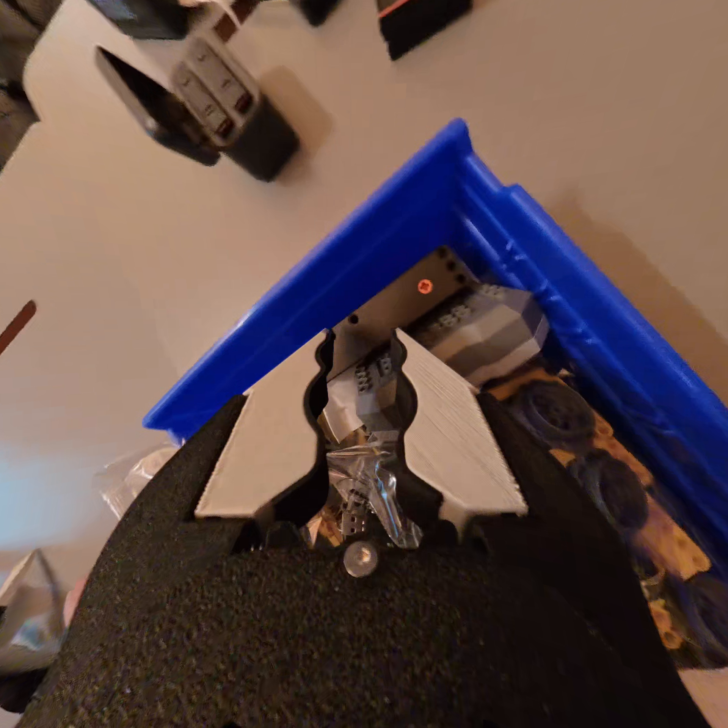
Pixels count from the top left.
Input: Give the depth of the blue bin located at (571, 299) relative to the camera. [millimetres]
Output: 124 millimetres
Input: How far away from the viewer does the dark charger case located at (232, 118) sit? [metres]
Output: 0.201 metres
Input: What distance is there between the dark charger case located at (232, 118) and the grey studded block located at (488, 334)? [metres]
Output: 0.217 metres
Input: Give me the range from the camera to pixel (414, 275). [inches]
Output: 6.1 inches
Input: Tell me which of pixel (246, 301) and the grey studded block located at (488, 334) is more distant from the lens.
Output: pixel (246, 301)
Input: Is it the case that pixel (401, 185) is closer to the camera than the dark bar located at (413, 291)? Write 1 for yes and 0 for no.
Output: 1
